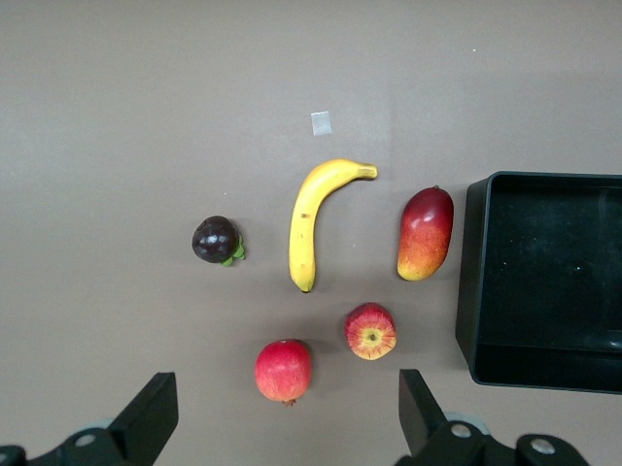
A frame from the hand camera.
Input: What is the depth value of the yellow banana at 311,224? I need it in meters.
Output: 0.483 m
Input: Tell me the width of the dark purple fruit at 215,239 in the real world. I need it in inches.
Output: 2.2 in
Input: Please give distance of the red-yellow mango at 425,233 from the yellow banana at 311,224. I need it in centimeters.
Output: 14.1 cm
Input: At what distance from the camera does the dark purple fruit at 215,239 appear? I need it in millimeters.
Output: 475 mm
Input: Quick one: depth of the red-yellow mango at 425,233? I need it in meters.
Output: 0.451 m
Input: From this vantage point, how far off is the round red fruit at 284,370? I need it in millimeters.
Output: 478 mm
